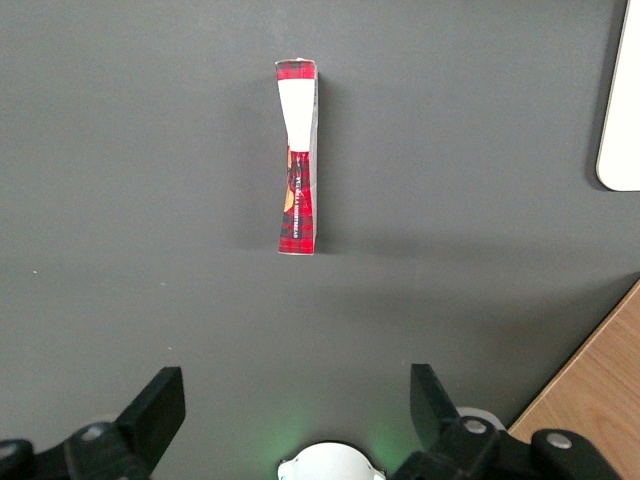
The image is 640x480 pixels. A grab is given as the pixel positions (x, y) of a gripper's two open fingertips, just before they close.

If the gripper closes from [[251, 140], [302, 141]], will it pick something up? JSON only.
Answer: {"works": false, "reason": "finger_hits_object"}

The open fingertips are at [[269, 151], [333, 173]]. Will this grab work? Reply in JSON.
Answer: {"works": true}

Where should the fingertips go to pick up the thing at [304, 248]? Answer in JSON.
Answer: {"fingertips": [[282, 161], [320, 161]]}

